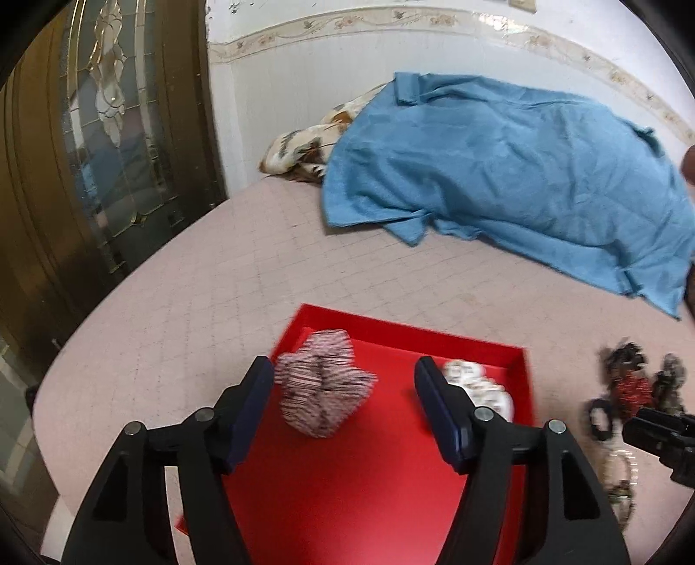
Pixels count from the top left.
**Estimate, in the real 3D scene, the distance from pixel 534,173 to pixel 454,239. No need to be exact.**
Roughly 21 cm.

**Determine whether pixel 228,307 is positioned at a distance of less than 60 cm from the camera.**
Yes.

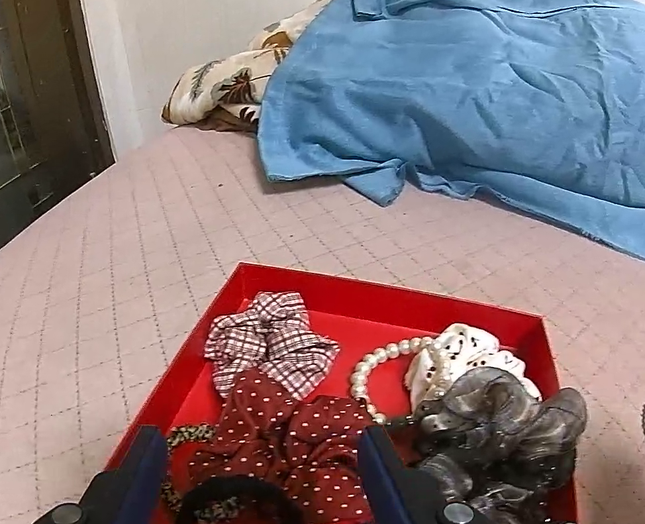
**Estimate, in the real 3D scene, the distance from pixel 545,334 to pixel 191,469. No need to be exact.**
Roughly 24 cm.

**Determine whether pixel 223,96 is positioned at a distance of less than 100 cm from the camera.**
Yes.

